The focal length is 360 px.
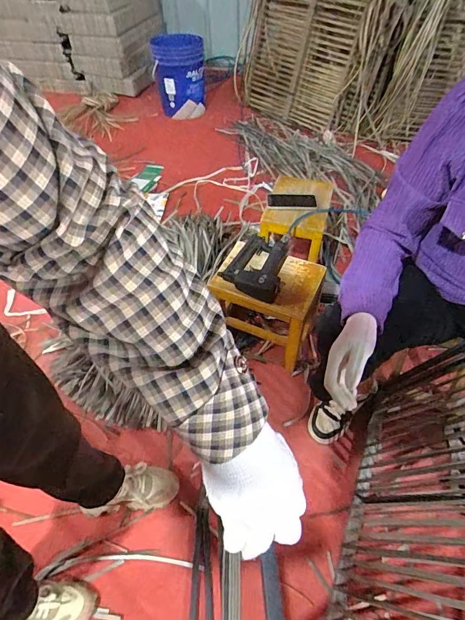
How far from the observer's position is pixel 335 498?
876 mm

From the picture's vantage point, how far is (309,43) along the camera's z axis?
1.889 metres

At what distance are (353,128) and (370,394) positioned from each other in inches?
60.83

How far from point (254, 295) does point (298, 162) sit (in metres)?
1.097

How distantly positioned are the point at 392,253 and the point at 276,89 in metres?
1.885

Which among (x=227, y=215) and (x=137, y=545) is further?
(x=227, y=215)

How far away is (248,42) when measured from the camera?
2.130 meters

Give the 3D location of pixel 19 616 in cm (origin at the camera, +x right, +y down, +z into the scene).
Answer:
(-38.9, 56.0, 66.5)

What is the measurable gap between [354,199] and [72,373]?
136.5 centimetres

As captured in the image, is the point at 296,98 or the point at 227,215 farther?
the point at 296,98

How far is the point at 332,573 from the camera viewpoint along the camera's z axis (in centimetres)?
78.1

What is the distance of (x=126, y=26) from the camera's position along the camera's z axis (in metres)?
2.223

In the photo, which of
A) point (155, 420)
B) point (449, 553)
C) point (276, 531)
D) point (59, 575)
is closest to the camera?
point (276, 531)

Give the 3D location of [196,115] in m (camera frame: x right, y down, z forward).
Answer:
(-0.219, -1.171, 2.186)

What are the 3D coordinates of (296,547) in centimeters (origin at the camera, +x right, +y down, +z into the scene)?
(14.6, 54.5, 83.4)

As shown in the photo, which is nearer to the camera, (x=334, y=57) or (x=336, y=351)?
(x=336, y=351)

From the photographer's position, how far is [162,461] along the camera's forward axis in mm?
964

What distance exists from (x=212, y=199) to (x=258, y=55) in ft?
3.424

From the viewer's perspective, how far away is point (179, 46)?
76.29 inches

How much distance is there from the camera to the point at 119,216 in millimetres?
234

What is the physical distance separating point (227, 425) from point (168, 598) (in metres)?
0.744

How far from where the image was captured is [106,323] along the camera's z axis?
0.246 meters

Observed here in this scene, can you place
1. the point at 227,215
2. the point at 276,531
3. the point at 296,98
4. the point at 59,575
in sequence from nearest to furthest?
the point at 276,531, the point at 59,575, the point at 227,215, the point at 296,98
